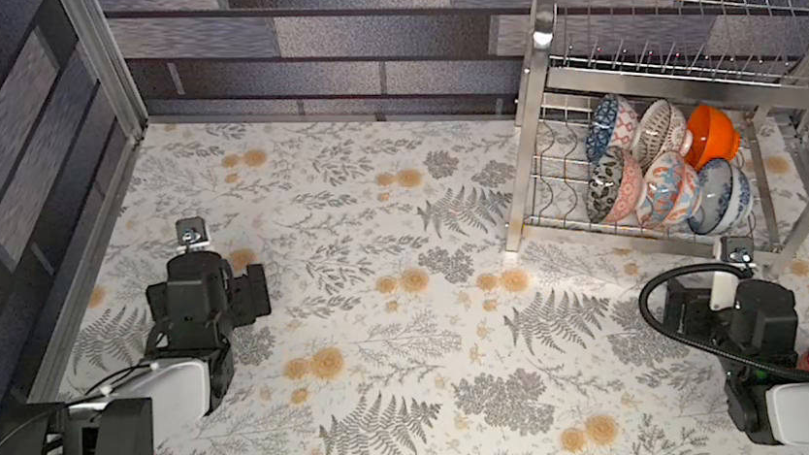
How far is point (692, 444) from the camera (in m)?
0.879
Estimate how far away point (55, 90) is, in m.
1.032
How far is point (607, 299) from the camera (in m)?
1.011
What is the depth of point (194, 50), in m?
1.162
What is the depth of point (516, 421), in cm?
90.0
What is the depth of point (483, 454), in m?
0.873
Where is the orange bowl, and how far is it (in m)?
(712, 135), 1.061 m
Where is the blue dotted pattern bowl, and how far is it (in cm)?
(605, 115), 116.1 cm
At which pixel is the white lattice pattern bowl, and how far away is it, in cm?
(653, 127), 115.8 cm
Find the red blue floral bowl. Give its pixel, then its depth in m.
(669, 187), 1.076 m
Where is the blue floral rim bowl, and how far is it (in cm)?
(719, 199), 106.3 cm
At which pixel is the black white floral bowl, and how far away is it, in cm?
(602, 175), 109.4 cm
